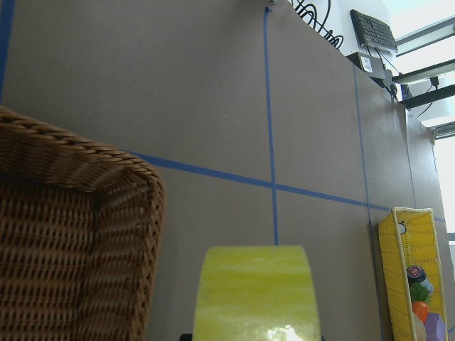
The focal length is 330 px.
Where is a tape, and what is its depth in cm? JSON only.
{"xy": [257, 296], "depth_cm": 12.2}
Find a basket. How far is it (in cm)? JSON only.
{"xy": [82, 202], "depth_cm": 31.6}
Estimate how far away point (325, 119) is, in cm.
74.0
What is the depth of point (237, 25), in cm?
56.3
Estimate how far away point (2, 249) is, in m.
0.27
